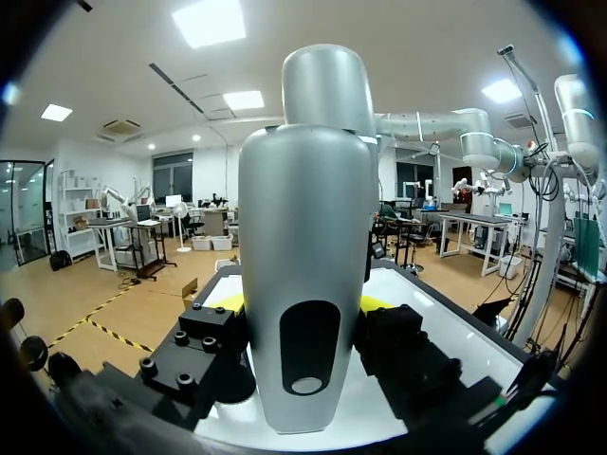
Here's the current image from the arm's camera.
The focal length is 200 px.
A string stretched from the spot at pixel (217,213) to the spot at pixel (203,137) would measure 7 feet.
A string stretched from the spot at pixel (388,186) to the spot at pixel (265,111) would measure 12 feet.
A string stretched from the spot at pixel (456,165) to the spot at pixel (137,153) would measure 30 feet.
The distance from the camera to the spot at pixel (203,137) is 14 feet.
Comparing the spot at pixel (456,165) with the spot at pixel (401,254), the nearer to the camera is the spot at pixel (401,254).
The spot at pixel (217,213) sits 13 feet from the camera.
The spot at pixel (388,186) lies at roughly 16 feet from the camera.
